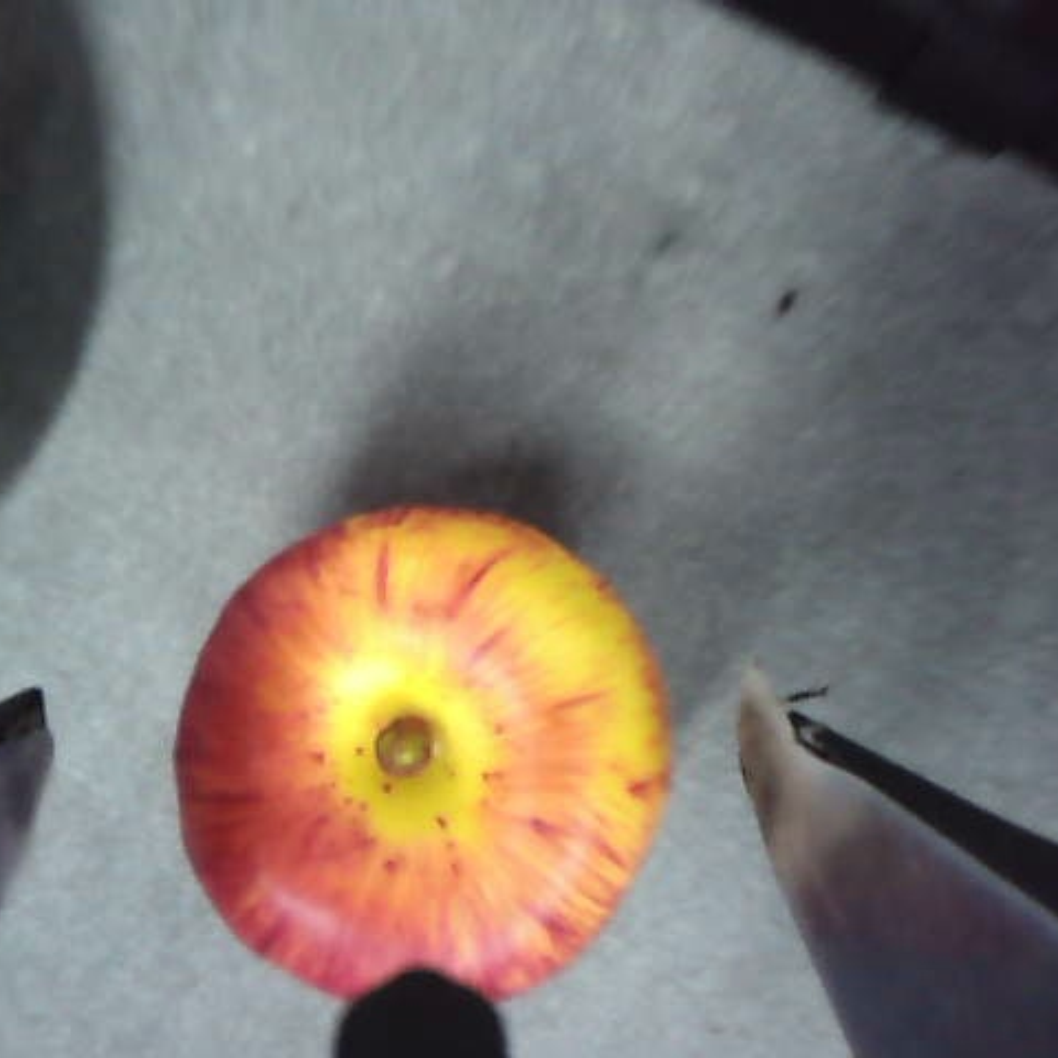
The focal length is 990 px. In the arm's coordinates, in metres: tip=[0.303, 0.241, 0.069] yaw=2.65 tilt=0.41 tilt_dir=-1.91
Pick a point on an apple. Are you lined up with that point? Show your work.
Apple: pixel (424, 743)
Going straight down, the gripper lands at: (404, 717)
Offset right in the image ≈ 0.002 m
Offset up in the image ≈ -0.002 m
Image right, in the arm's axes = (cos(yaw), sin(yaw)) = (cos(2.65), sin(2.65)) = (-0.882, 0.472)
Image up, in the arm's axes = (-sin(yaw), cos(yaw)) = (-0.472, -0.882)
Move = offset right × image right + offset up × image up = 0.002 × (-0.882, 0.472) + (-0.002) × (-0.472, -0.882) = (-0.001, 0.003) m
Target = tip + move = (0.303, 0.241) + (-0.001, 0.003) = (0.302, 0.244) m
Distance to move = √((-0.001)² + 0.003²) = 0.003 m
Lined up (within 0.02 m)? 0.003 < 0.02, so yes
